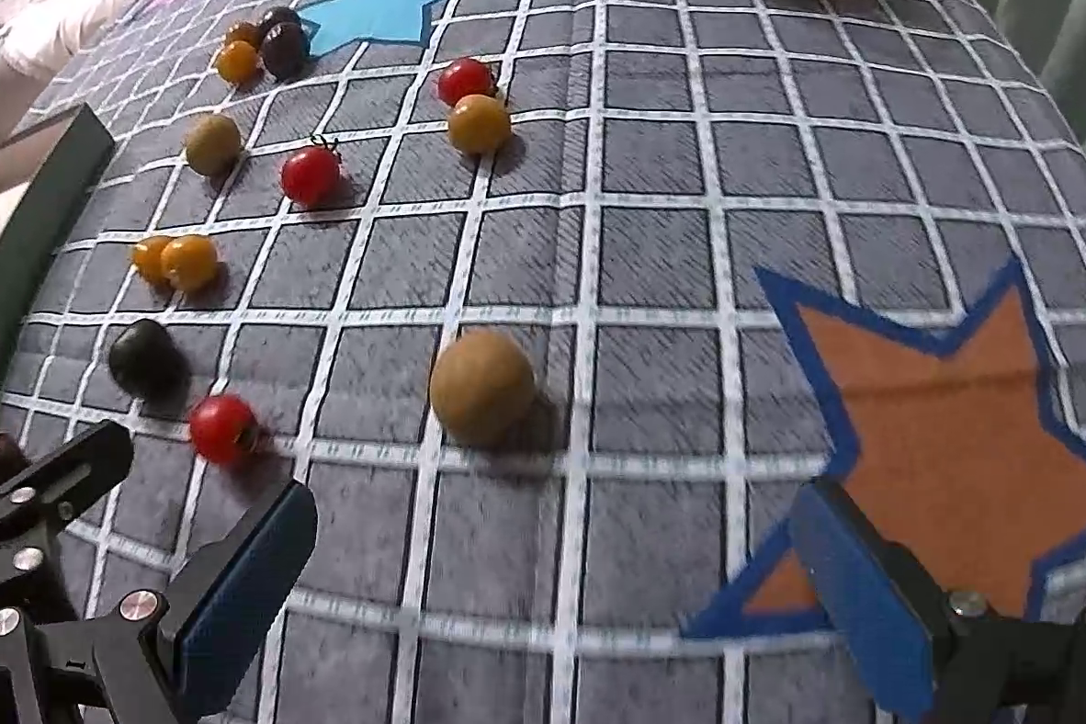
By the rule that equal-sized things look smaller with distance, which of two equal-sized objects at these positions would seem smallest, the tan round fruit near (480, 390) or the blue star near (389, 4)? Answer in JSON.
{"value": "the blue star"}
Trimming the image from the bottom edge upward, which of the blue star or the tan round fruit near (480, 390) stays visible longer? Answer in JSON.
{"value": "the blue star"}
